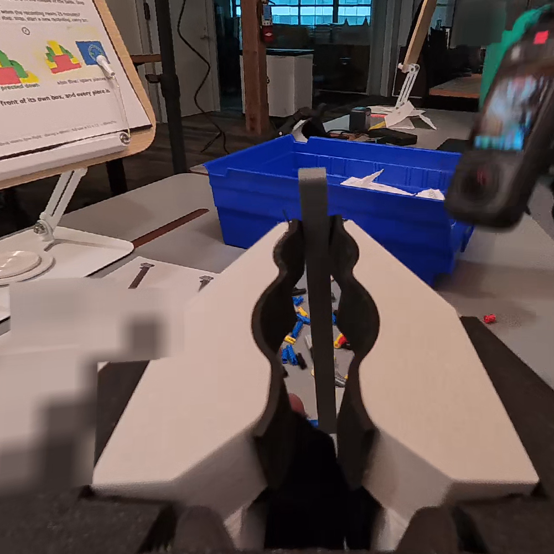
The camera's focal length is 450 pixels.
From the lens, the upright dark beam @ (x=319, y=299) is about 14.9 cm away.
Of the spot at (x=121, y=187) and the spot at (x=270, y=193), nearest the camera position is the spot at (x=270, y=193).
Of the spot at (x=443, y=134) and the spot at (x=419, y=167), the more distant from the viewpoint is the spot at (x=443, y=134).
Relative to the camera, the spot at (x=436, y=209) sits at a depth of 40.3 cm.
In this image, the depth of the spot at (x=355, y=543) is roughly 9.4 cm.
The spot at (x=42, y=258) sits 53.3 cm from the camera.
